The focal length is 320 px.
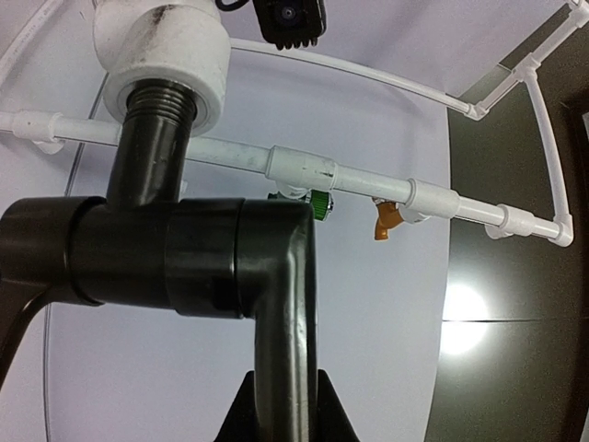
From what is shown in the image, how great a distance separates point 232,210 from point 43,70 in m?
0.575

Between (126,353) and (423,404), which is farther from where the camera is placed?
(423,404)

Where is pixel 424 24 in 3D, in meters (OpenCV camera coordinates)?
(0.321, -0.463, 0.598)

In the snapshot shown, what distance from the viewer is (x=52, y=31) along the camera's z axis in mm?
370

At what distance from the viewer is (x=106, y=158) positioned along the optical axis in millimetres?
618

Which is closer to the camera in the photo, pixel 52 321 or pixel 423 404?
pixel 52 321

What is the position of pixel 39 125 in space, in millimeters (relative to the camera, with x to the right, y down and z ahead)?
(-261, -101, 252)

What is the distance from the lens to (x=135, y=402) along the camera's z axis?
547mm

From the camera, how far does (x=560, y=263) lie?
2.759 feet

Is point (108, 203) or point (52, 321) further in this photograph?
point (52, 321)

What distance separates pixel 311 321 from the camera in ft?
0.205

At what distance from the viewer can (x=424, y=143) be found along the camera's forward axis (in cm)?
78.7

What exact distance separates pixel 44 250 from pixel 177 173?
4.0 cm

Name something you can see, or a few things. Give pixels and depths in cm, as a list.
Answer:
- faucet [277,295]: 5.9 cm
- white fitting [166,55]: 7.1 cm

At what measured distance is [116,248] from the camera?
0.063m

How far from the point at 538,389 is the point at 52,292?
129.1 cm

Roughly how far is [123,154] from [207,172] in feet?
2.013

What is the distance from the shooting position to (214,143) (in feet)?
0.929
